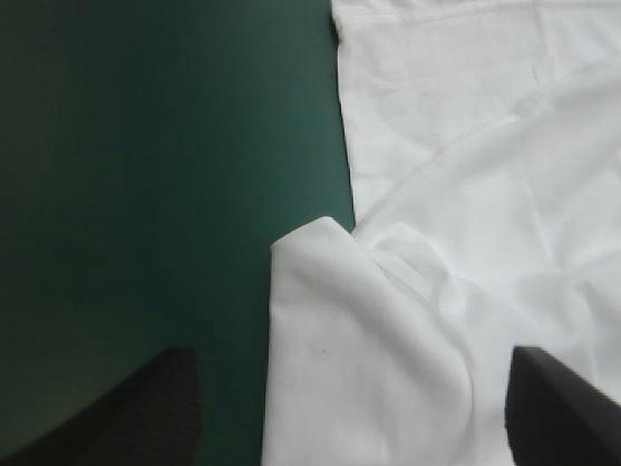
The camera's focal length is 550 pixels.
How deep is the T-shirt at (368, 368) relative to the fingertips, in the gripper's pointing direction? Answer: 14.2 centimeters
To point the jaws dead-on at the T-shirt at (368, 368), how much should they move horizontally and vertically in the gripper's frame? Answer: right: 0.8 centimeters, down: 9.1 centimeters
